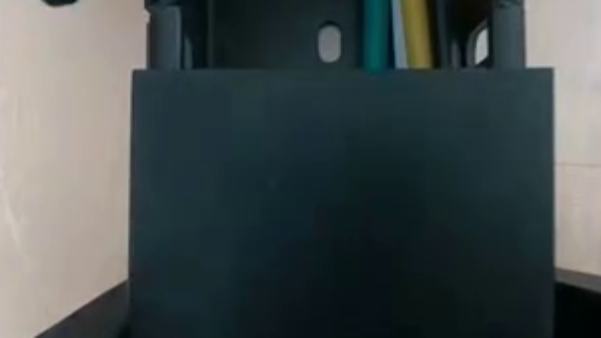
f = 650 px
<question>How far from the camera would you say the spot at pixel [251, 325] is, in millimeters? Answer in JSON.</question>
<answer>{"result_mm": 68}</answer>
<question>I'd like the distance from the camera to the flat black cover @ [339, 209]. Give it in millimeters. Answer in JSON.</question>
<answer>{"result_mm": 69}</answer>
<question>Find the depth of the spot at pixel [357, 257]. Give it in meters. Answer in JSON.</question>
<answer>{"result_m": 0.068}</answer>
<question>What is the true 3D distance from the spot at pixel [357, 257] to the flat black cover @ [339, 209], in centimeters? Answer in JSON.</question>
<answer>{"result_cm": 0.5}</answer>
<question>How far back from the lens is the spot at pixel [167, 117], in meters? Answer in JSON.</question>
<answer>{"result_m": 0.069}</answer>
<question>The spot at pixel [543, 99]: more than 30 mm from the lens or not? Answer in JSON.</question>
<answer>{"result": true}</answer>
